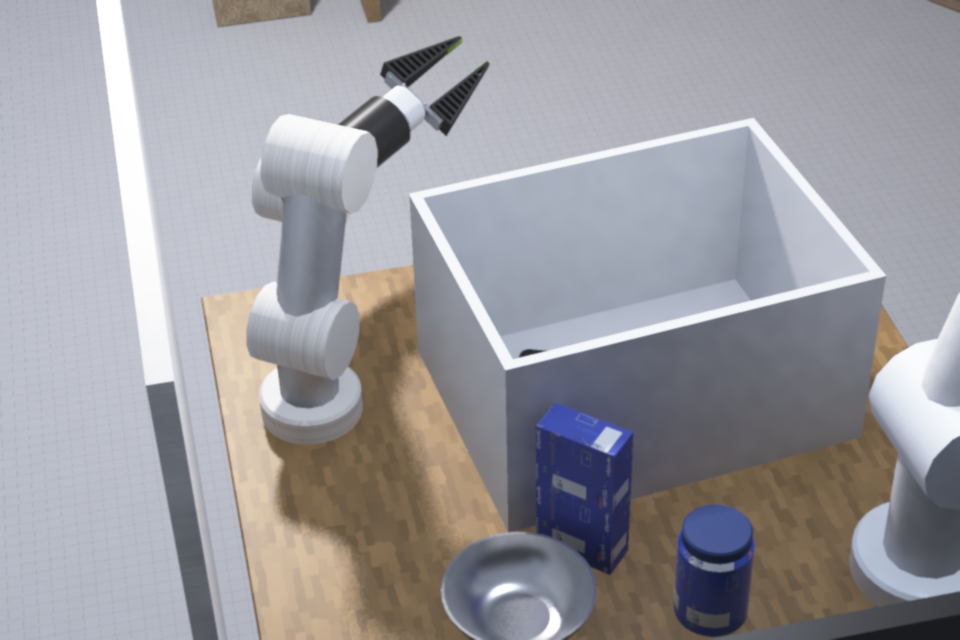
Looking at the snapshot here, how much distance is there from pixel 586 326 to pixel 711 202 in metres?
0.20

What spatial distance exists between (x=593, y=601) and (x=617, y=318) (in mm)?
469

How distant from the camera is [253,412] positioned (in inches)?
79.05

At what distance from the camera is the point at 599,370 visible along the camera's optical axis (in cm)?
176.2

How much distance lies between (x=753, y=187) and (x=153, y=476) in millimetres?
1498

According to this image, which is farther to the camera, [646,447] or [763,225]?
[763,225]

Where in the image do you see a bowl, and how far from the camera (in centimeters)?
(518,588), 179.7 centimeters

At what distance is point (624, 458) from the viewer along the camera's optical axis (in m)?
1.74

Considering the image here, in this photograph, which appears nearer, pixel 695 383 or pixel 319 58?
pixel 695 383

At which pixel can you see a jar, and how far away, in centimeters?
(714, 570), 168.5 centimeters

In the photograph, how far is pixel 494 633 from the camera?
175.5 centimetres

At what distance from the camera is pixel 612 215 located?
203.7cm

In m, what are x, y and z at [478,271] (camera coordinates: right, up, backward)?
(-0.002, 0.053, -2.022)

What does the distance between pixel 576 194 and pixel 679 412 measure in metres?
0.30

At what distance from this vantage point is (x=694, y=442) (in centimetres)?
187.2

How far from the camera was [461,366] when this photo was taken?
1890mm

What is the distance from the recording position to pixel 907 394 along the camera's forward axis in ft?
5.45

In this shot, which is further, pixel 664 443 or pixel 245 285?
pixel 245 285

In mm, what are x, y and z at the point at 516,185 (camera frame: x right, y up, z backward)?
(39, 144, -1966)
